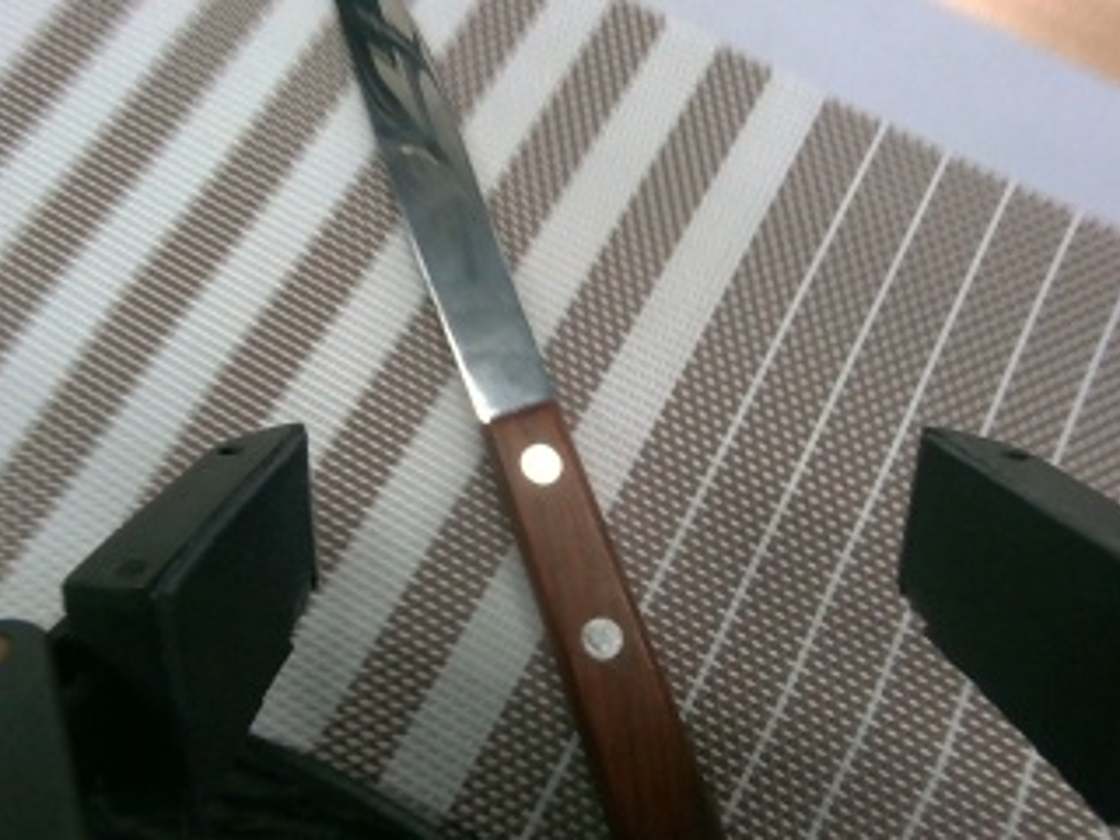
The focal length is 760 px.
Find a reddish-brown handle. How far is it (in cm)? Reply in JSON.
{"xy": [656, 796], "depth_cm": 9.4}
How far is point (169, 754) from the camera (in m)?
0.063
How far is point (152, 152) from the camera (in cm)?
13.9
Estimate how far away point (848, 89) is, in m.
0.148
